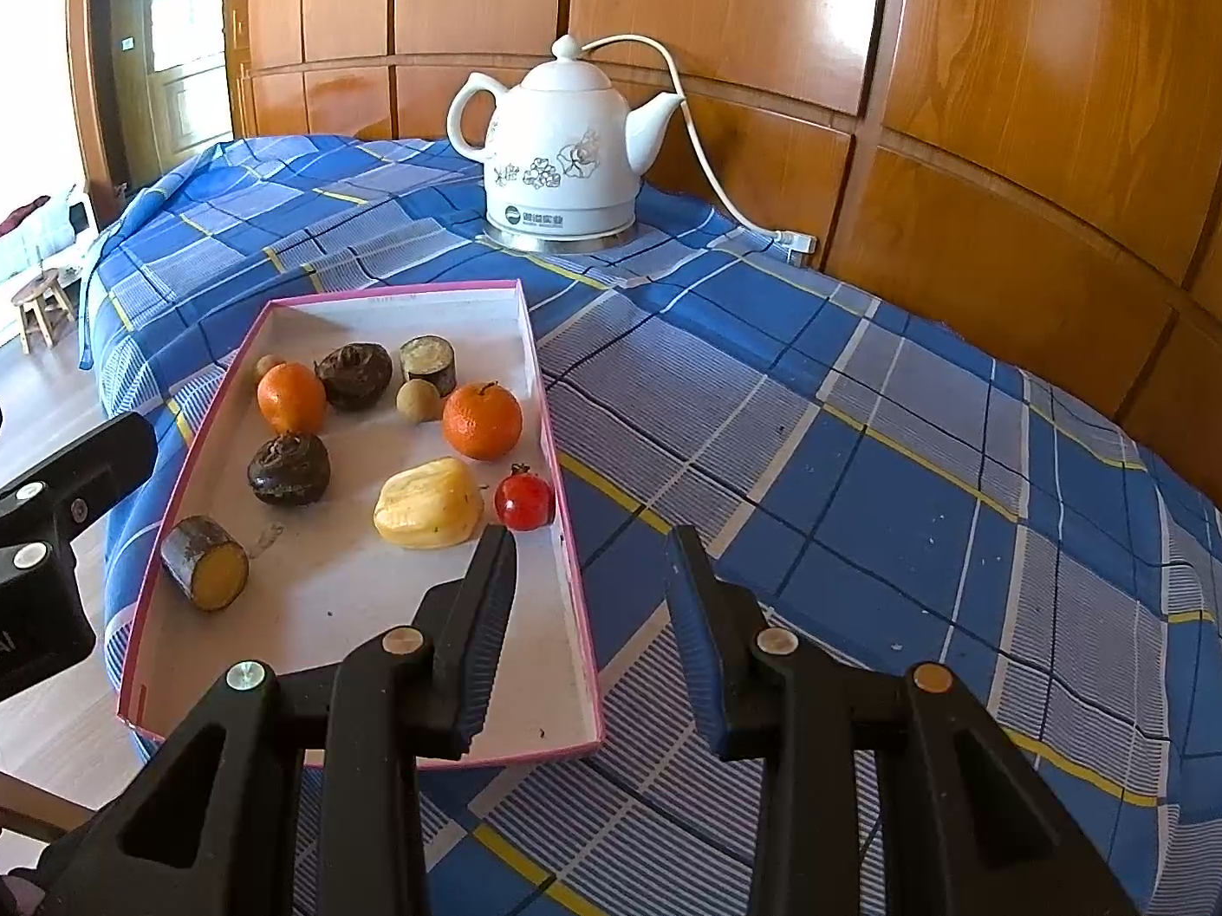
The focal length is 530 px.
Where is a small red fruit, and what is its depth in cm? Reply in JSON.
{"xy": [524, 502], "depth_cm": 23.0}
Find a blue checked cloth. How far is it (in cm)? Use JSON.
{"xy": [905, 494], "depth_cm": 28.0}
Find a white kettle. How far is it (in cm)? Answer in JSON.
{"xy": [568, 153], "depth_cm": 42.0}
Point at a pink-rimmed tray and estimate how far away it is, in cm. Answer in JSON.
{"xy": [328, 584], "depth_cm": 20.6}
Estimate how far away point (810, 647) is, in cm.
7.3
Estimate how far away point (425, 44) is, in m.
0.69
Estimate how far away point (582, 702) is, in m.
0.17
